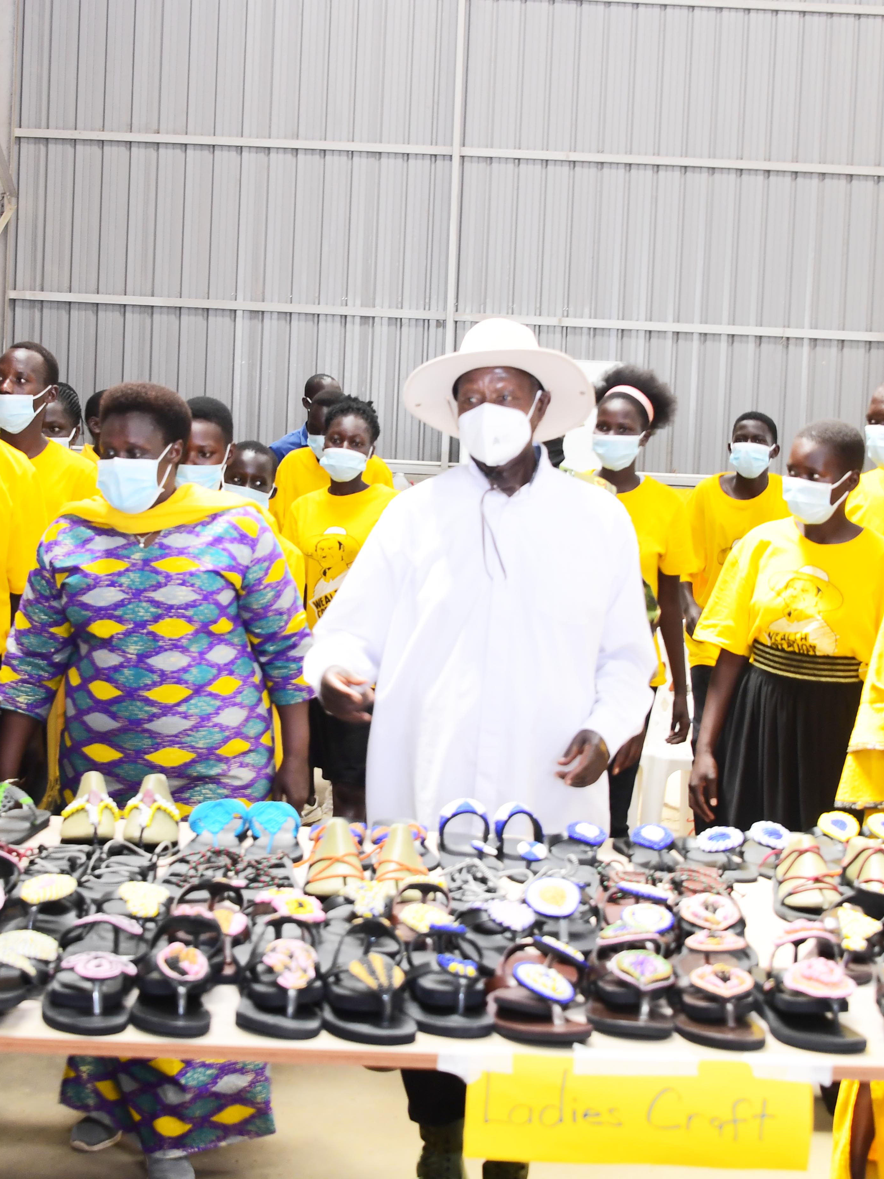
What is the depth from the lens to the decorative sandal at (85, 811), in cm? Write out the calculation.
Opposite edges: (89, 771), (89, 842)
Physical size across the view ~ 12.9 cm
Size in pixels = 842 - 771 = 71 px
Focal length ~ 1670 px
Depth = focal length * physical size / size in pixels = 1670 * 12.9 / 71 = 303.4 cm
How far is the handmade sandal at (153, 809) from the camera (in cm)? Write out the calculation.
Opposite edges: (151, 774), (151, 846)
Physical size across the view ~ 13.7 cm
Size in pixels = 846 - 774 = 72 px
Depth = focal length * physical size / size in pixels = 1670 * 13.7 / 72 = 317.8 cm
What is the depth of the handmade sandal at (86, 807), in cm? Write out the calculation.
Opposite edges: (88, 771), (88, 842)
Physical size across the view ~ 12.9 cm
Size in pixels = 842 - 771 = 71 px
Depth = focal length * physical size / size in pixels = 1670 * 12.9 / 71 = 303.4 cm
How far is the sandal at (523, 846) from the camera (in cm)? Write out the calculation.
Opposite edges: (520, 802), (520, 860)
Physical size across the view ~ 10.2 cm
Size in pixels = 860 - 802 = 58 px
Depth = focal length * physical size / size in pixels = 1670 * 10.2 / 58 = 293.7 cm
